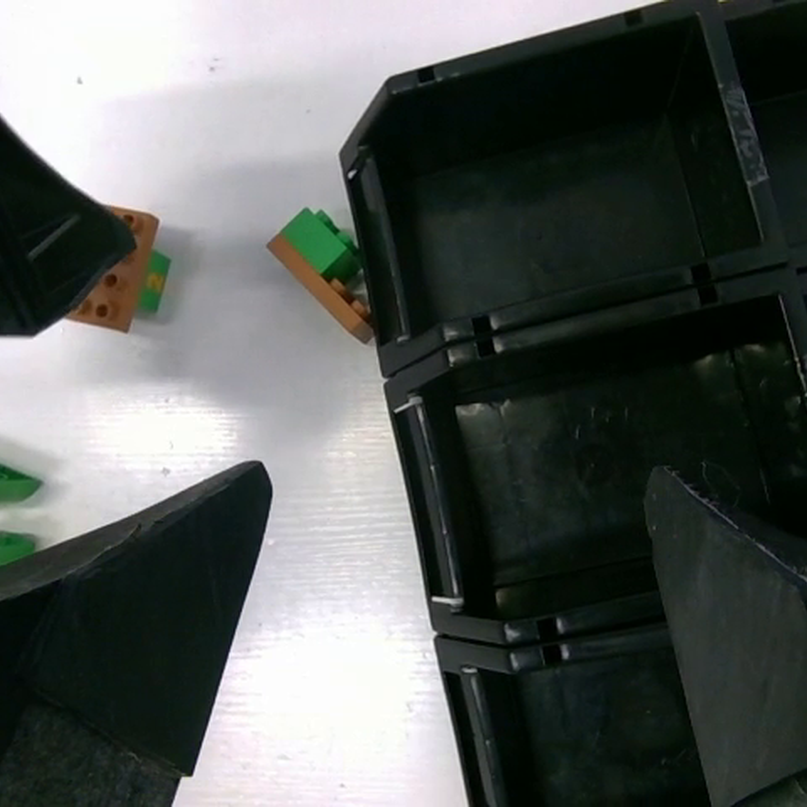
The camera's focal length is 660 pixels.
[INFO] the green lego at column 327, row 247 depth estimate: 32.5 cm
